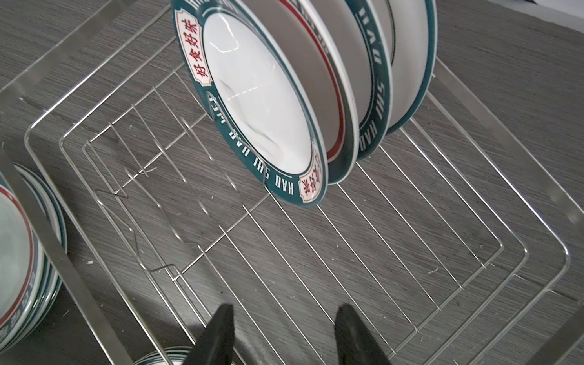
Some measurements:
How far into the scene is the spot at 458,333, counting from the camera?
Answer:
It's about 293 millimetres away.
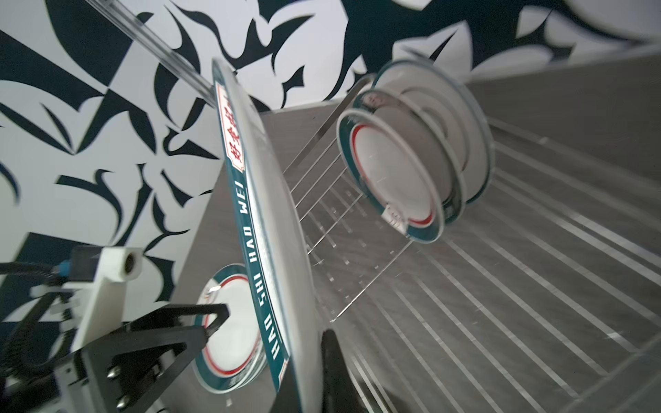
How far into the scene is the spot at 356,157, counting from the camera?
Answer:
It's about 343 millimetres away.
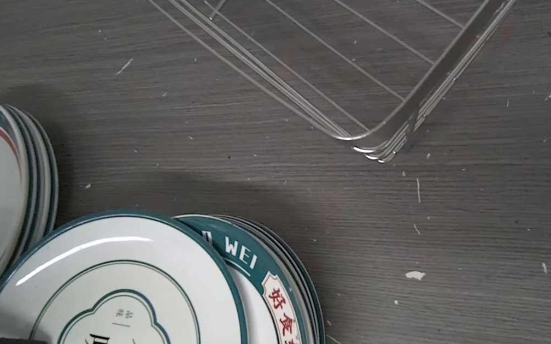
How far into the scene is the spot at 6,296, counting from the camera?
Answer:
It's about 290 millimetres away.
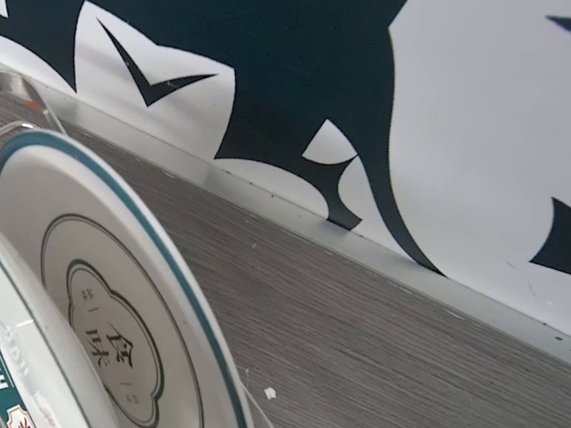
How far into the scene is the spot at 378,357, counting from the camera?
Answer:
It's about 333 millimetres away.
